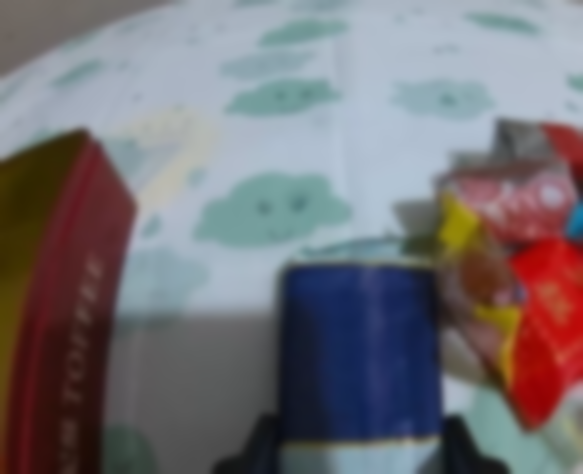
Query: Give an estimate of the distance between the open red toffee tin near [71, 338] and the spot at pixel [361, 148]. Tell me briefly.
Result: Somewhere around 15.5 centimetres.
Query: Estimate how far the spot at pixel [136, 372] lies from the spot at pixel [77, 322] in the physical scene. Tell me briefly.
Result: About 3.1 centimetres, straight-line.
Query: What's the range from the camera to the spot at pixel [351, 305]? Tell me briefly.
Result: Its depth is about 12.0 centimetres.
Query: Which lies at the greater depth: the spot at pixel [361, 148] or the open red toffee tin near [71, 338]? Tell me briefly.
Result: Probably the spot at pixel [361, 148].
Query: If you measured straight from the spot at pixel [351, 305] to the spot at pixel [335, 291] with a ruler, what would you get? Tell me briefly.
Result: Close to 0.7 centimetres.
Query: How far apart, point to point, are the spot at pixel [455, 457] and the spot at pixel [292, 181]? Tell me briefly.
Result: About 13.8 centimetres, straight-line.
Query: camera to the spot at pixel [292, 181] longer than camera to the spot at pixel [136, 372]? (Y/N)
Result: Y.
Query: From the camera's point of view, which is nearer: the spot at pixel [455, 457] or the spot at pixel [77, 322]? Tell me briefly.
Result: It's the spot at pixel [455, 457].
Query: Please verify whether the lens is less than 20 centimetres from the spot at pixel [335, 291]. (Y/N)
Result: Y.
